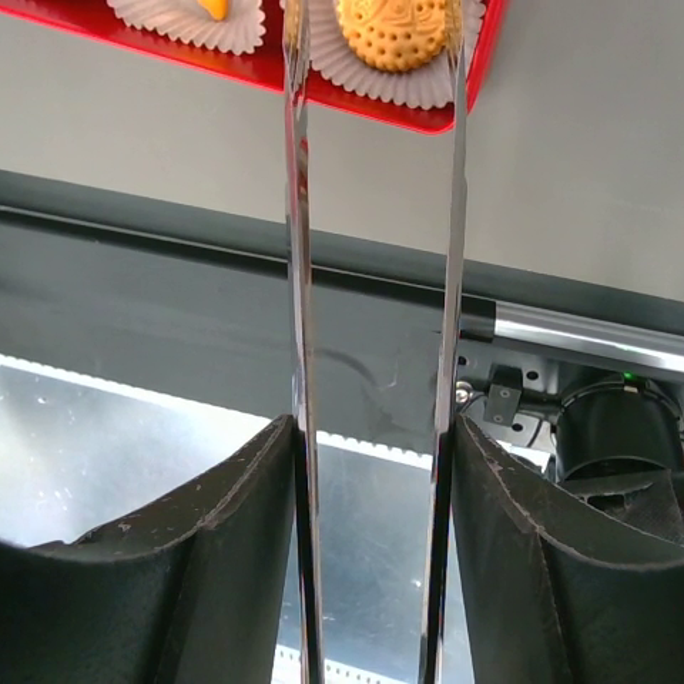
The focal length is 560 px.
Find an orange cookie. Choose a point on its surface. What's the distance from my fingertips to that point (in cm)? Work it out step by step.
Where the fingertips would meet: pixel (373, 422), depth ≈ 14.9 cm
Orange cookie: pixel (392, 34), depth ≈ 21.9 cm
Ahead = object depth − fingertip depth = 21.9 − 14.9 = 7.0 cm
Right of the fingertips ≈ 0.6 cm
Down from the fingertips ≈ -14.3 cm
Distance = √(ahead² + right² + down²) = √(7.0² + 0.6² + (-14.3)²) = 15.9 cm
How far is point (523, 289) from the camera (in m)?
0.30
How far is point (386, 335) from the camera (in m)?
0.33
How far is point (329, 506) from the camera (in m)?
0.44
